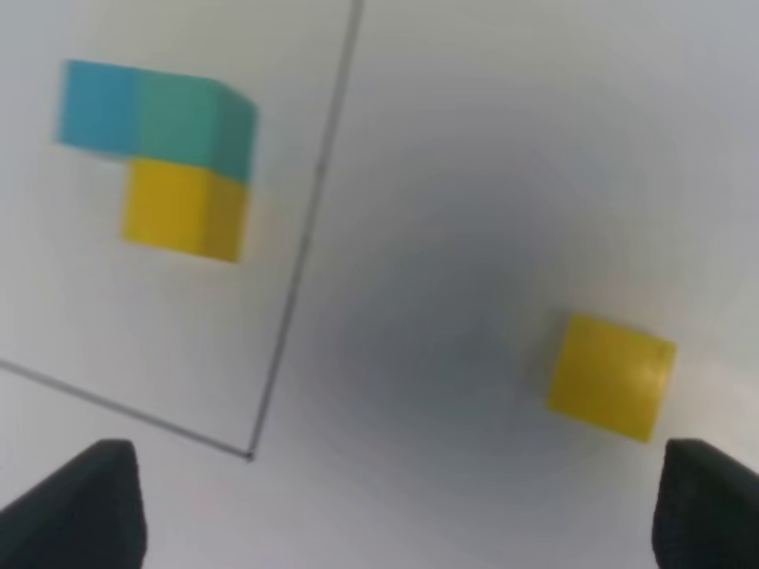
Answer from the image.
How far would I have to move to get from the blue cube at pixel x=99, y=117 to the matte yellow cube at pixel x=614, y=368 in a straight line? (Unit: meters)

0.237 m

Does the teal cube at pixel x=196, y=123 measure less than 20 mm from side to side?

nope

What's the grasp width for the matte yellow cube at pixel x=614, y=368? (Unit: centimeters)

4.0 cm

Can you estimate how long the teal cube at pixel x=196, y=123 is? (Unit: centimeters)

5.1 cm

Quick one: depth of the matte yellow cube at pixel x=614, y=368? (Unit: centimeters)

27.2 cm

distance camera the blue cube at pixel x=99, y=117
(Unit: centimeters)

31.2 cm

